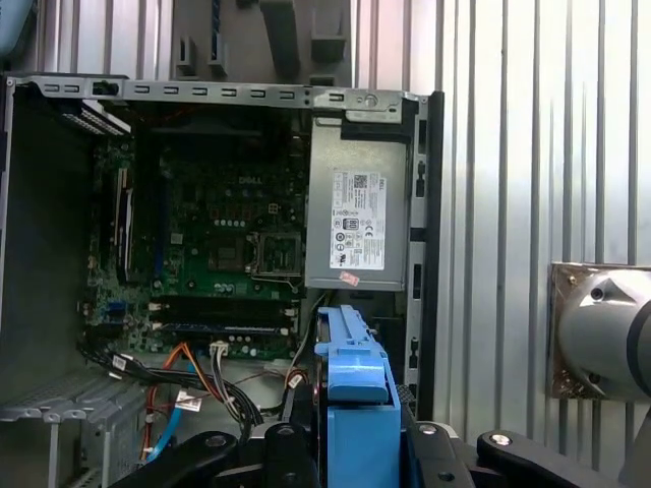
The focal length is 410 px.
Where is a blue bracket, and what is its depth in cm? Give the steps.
Location: (362, 395)
Endpoints: (328, 400), (397, 394)
Span in pixels = sqrt((397 - 328)**2 + (400 - 394)**2) = 69 px
Physical span ~ 2.2 cm
Distance = focal length * physical span / span in pixels = 410 * 2.2 / 69 = 13.1 cm
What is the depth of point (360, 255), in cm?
31.8
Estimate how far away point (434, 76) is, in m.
0.486
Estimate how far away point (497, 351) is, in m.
0.480
